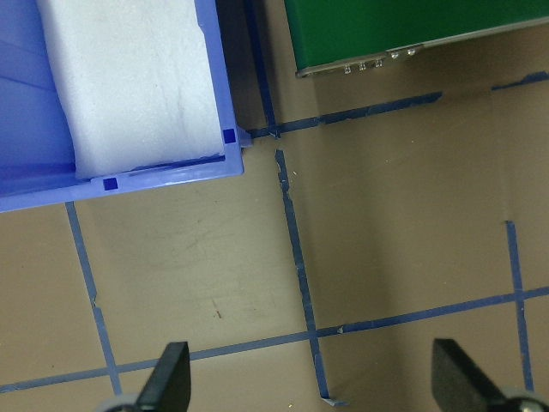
### So how far away from us is point <438, 392> in this picture?
14.0 centimeters

### Depth reading at point <303, 329>?
46.2 centimeters

### Not the pixel distance, the real one: how far is point <438, 392> from point <532, 309>?
40.1 centimeters

### what depth is point <262, 34> at
41.7 centimeters

### Work out how far point <87, 318> is from the camera's viewpoint.
46.1 centimeters

### Depth of point <466, 50> from the viewer?
41.8 centimeters

